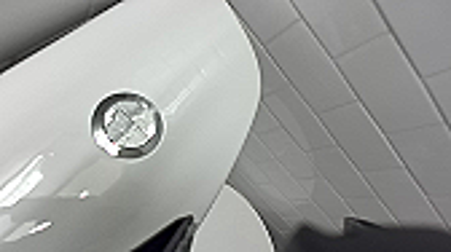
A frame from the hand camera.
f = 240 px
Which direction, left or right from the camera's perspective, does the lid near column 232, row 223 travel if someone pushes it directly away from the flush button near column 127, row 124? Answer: right
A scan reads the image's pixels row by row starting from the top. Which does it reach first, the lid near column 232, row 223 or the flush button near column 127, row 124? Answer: the flush button
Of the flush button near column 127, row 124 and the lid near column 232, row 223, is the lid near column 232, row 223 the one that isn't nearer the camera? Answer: yes
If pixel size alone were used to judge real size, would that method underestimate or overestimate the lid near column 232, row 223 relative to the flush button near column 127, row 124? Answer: underestimate
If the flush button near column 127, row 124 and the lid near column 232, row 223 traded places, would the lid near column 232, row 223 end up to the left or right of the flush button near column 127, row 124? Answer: left
